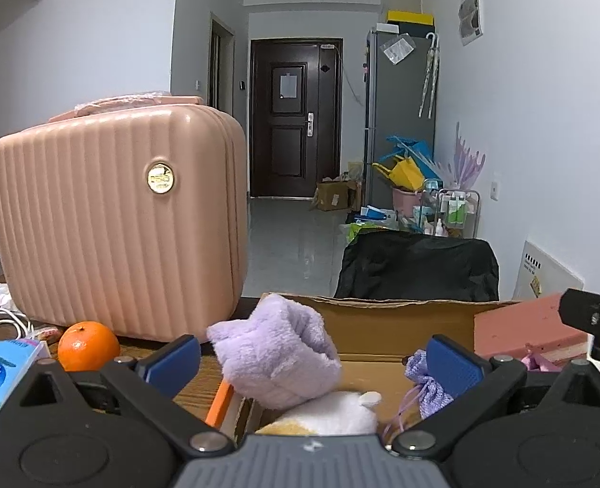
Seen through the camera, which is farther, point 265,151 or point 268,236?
point 265,151

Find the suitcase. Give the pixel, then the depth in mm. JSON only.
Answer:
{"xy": [116, 222], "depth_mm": 294}

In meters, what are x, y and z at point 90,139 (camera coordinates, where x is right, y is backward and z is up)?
(-0.188, -0.270, 0.094)

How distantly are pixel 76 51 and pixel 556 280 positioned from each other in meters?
3.434

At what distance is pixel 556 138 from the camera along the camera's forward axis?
3.276 feet

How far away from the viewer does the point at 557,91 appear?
95.3 cm

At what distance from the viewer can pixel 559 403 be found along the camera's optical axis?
0.199ft

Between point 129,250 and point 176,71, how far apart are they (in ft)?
8.382

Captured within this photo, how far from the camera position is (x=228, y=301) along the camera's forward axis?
34.4 centimetres

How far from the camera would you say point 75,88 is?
2.291m

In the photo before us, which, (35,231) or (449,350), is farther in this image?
(35,231)

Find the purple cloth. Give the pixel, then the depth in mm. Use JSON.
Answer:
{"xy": [276, 353], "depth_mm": 177}

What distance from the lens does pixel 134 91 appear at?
2292 millimetres

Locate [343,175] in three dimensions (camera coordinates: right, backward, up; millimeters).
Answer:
(556, -4559, 896)

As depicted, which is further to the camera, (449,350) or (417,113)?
(417,113)

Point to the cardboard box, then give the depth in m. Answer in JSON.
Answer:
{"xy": [393, 327], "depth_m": 0.318}

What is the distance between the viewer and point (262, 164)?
182.37 inches

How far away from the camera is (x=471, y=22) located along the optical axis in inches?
64.08

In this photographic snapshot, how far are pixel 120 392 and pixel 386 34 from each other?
2.993 meters

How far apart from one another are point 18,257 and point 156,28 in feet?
8.296
